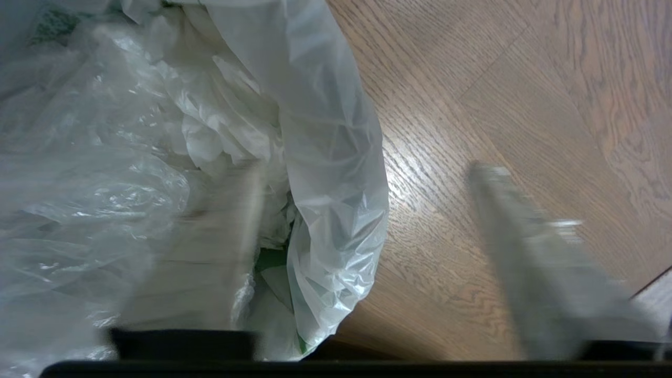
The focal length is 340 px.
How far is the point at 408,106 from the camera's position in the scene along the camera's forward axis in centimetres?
44.0

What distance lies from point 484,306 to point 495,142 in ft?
1.133

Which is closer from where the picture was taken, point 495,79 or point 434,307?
point 495,79

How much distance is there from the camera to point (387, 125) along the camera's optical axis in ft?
1.462

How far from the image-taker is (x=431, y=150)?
1.549ft

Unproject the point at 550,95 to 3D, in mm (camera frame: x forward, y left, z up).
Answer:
(474, -299, 134)

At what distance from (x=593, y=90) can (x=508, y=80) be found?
146mm

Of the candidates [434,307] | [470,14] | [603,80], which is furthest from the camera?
[434,307]

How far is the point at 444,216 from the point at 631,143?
0.337m

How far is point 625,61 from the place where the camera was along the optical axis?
0.475 m

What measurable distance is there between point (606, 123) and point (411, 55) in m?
0.347

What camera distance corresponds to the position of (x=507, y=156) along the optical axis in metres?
0.505

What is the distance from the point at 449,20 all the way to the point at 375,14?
0.303 ft

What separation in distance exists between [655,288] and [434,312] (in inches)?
22.05

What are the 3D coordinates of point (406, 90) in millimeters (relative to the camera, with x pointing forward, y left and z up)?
(431, -86, 127)

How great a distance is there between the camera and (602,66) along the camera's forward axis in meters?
0.471

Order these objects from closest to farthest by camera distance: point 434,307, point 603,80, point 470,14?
point 470,14 → point 603,80 → point 434,307

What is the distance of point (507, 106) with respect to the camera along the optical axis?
466mm

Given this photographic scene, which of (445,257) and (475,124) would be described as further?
(445,257)

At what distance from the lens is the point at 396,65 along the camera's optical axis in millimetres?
416

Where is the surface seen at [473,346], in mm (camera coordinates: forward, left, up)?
(711, -286, -329)

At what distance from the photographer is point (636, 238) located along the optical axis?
2.201ft
